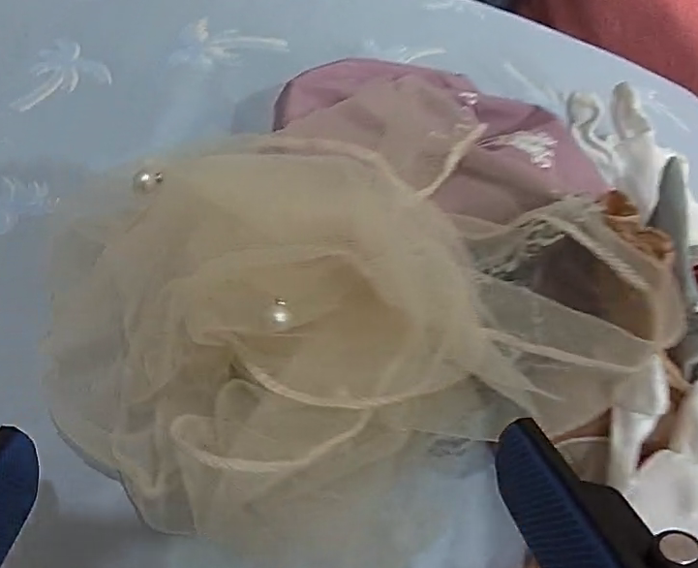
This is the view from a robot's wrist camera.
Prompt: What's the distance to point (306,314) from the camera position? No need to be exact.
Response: 5 inches.

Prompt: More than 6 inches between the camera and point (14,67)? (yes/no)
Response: Yes.

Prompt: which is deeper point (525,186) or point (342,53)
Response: Point (342,53).

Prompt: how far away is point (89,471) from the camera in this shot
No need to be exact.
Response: 6 inches.

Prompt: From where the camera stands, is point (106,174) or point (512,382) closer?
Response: Point (512,382).

